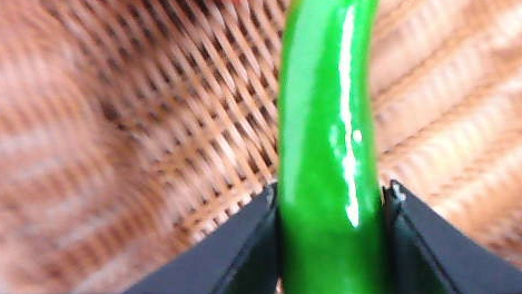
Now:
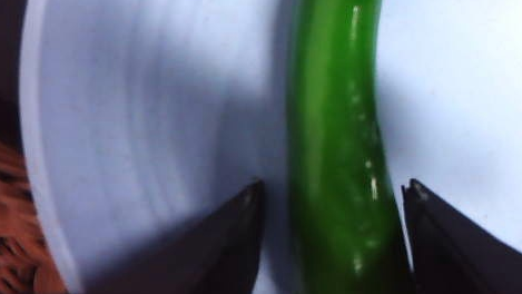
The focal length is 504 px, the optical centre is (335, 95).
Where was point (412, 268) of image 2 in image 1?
on the gripper
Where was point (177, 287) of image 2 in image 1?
on the gripper
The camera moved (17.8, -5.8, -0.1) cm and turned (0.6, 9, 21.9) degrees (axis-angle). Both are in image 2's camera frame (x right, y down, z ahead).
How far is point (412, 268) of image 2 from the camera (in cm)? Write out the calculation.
Match in image 1: it moves with the camera, so can't triangulate
Depth by eye ~ 12.1 cm
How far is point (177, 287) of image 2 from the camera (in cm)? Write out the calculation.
Match in image 1: it moves with the camera, so can't triangulate
Depth by eye ~ 8.2 cm
